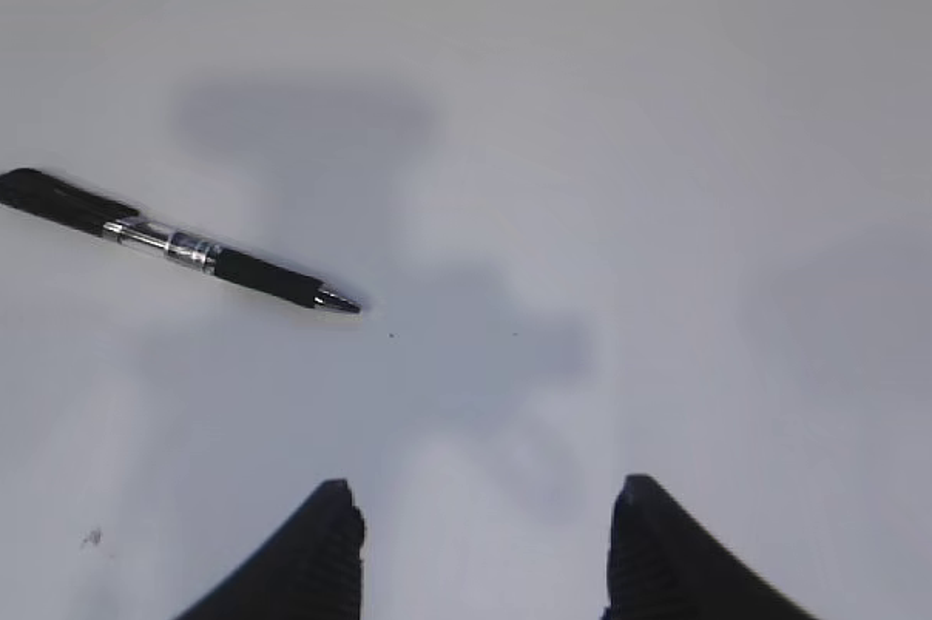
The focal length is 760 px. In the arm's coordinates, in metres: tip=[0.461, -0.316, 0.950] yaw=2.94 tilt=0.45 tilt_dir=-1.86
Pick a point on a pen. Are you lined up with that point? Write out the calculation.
Pen: pixel (31, 192)
Spot straight below the gripper: (456, 420)
Gap right in the image ≈ -0.154 m
Gap up in the image ≈ 0.086 m
Image right, in the arm's axes = (cos(yaw), sin(yaw)) = (cos(2.94), sin(2.94)) = (-0.980, 0.200)
Image up, in the arm's axes = (-sin(yaw), cos(yaw)) = (-0.200, -0.980)
Move = gap right * image right + gap up * image up = -0.154 * (-0.980, 0.200) + 0.086 * (-0.200, -0.980) = (0.134, -0.115) m
New position = tip + move = (0.461, -0.316) + (0.134, -0.115) = (0.595, -0.431) m
Distance to move = sqrt(0.134^2 + (-0.115)^2) = 0.177 m
Lined up (within 0.02 m)? 0.177 >= 0.02, so no
